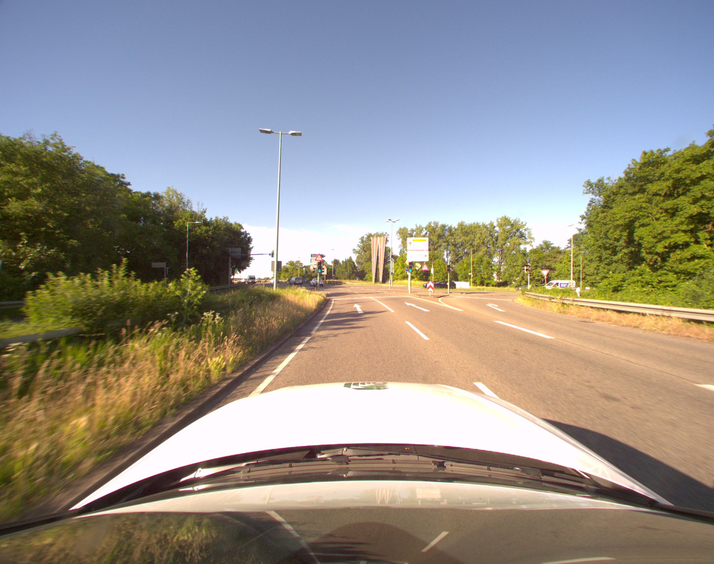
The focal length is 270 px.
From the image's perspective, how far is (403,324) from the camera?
911 centimetres

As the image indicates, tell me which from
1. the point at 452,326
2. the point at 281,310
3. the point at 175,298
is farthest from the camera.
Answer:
the point at 281,310

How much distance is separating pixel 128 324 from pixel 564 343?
354 inches

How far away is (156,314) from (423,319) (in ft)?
26.7

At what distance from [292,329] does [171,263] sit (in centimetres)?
2642

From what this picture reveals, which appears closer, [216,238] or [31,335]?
[31,335]

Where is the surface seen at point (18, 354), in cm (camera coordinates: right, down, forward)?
(-367, 78, 285)

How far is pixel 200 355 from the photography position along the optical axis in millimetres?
4717

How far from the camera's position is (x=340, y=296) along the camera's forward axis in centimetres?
2590

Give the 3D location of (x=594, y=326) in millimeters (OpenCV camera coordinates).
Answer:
(8041, 1565, 9247)

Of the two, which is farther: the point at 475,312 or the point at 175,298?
the point at 475,312

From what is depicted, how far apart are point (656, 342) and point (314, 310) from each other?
459 inches

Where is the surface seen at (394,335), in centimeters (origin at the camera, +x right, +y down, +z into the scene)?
(92, 152, 750)

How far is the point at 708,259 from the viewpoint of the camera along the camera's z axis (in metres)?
15.4

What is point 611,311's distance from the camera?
9900 millimetres

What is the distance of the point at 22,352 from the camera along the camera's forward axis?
10.6ft

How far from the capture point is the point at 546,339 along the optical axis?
682 cm

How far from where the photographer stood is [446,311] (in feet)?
42.9

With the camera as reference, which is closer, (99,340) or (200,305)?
(99,340)

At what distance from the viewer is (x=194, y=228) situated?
35224 mm

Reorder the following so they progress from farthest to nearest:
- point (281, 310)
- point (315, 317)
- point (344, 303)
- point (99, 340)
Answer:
point (344, 303)
point (315, 317)
point (281, 310)
point (99, 340)

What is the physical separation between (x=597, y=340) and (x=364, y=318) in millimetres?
7221

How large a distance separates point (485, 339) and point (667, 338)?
5.19 meters
